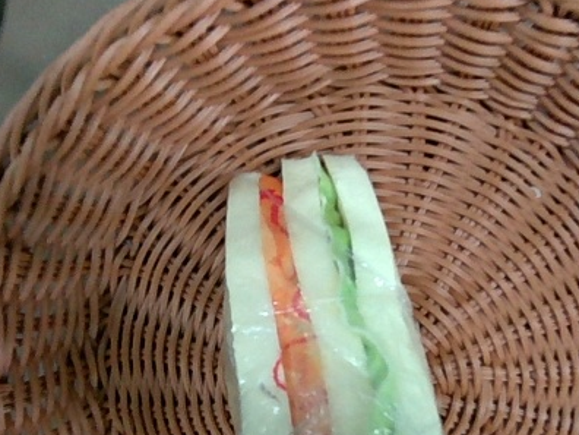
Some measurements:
Say the depth of the basket near (578, 208). Answer in cm. No need to be exact. Format: JSON
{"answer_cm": 20}
Depth-wise, which is further back, the sandwich near (322, 428) or pixel (113, 141)? Format: JSON
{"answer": "pixel (113, 141)"}
Need depth of pixel (445, 73) from the camera. Answer in cm. No need to be exact. Format: JSON
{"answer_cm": 20}
Distance from the basket near (578, 208) to the sandwich near (322, 428) (cm)? No need to be exact. Format: JSON
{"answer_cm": 13}
